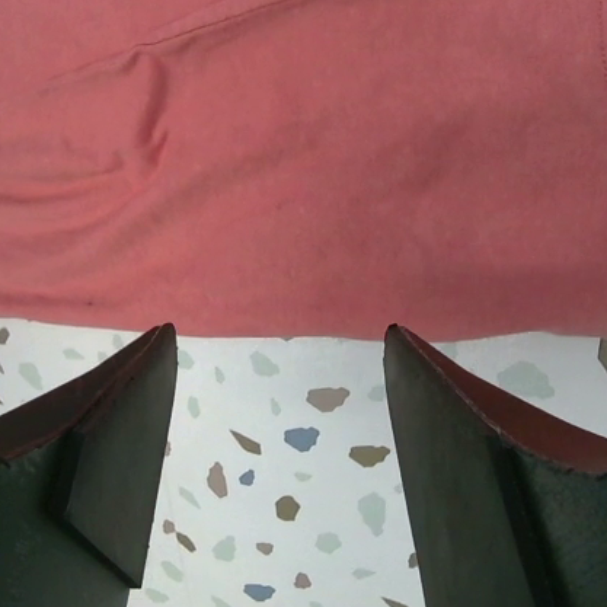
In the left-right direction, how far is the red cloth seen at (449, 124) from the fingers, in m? Should be 0.060 metres to the right.
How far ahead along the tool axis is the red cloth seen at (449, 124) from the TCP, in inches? 3.5 inches more.
